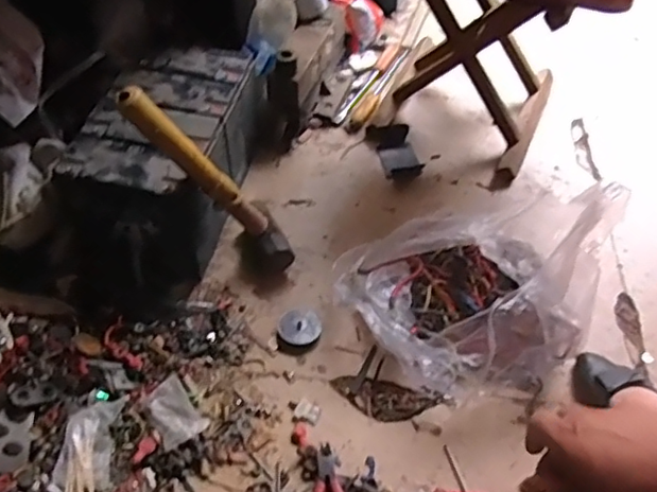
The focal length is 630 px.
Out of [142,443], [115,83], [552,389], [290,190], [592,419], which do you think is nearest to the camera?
[592,419]

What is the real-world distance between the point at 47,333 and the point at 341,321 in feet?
1.210

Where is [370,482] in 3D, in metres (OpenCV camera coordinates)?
(0.048, 0.267, 0.704)

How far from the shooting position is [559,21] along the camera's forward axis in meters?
0.827

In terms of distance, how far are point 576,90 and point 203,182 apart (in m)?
0.804

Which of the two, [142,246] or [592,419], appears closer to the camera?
[592,419]

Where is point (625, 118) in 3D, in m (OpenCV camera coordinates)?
(0.553, -0.238, 1.164)

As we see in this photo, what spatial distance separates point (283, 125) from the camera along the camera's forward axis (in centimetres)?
103.5

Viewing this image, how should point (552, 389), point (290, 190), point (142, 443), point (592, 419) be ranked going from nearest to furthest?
point (592, 419)
point (142, 443)
point (552, 389)
point (290, 190)

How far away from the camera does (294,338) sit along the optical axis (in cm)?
81.3

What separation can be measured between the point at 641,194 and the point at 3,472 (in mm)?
978

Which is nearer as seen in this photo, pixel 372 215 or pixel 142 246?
pixel 142 246

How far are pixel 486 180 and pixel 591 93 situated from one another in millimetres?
371

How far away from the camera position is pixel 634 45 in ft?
4.284

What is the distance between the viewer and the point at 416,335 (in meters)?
0.767

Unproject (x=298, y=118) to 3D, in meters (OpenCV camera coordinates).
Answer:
(-0.050, -0.216, 1.054)

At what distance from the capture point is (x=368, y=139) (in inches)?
41.96

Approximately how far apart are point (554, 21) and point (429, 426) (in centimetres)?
55.1

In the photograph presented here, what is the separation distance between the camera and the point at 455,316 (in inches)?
31.56

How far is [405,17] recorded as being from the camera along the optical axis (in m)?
1.330

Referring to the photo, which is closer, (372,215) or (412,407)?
(412,407)

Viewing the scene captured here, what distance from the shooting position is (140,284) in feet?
2.680

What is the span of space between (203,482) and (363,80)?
768mm
